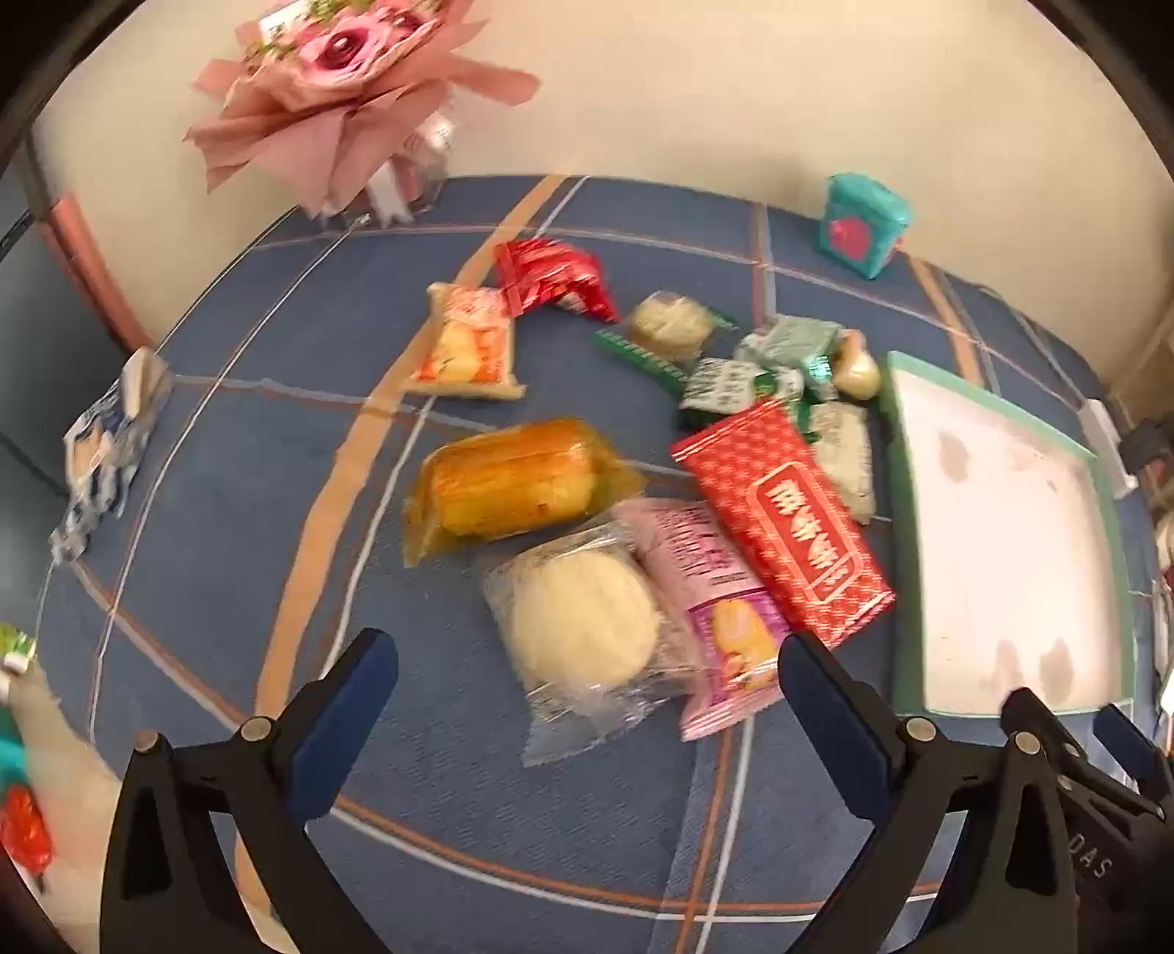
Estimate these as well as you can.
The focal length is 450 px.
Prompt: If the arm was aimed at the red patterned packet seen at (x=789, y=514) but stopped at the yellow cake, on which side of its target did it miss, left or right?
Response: left

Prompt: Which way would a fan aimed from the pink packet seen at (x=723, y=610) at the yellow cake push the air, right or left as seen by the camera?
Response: left

